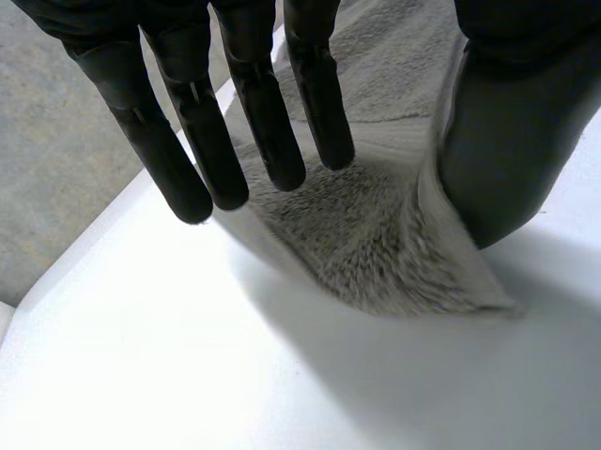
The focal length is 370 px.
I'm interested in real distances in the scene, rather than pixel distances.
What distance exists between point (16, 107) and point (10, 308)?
0.32 meters

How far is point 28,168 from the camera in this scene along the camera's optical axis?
1.890 feet

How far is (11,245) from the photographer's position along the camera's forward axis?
1.949 ft

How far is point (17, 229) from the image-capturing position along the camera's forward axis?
592 millimetres

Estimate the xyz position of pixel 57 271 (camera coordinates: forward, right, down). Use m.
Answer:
(0.562, -0.374, 0.067)

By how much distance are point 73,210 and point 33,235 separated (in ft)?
0.24

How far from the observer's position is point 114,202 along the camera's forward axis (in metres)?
0.62

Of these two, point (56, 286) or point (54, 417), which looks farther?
point (56, 286)

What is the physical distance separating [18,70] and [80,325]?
0.43 m

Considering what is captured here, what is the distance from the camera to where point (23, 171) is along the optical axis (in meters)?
0.57

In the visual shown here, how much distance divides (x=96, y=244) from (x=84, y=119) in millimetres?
224

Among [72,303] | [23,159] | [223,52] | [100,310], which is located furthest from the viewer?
[223,52]

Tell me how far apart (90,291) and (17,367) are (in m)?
0.12

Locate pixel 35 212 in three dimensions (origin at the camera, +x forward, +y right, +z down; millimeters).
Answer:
(597, -435, -26)

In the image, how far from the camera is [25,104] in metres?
0.55

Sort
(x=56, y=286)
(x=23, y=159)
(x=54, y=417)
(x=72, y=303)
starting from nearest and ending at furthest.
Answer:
1. (x=54, y=417)
2. (x=72, y=303)
3. (x=56, y=286)
4. (x=23, y=159)

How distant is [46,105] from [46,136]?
4.7 centimetres

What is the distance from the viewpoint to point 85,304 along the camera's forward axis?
0.38 meters

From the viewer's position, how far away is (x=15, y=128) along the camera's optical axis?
0.55 m

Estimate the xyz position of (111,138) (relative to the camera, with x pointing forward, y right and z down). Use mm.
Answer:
(618, -320, -152)

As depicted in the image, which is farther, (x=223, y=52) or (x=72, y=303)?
(x=223, y=52)

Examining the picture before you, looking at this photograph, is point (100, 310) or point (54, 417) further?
point (100, 310)

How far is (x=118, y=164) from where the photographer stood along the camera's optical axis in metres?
0.63
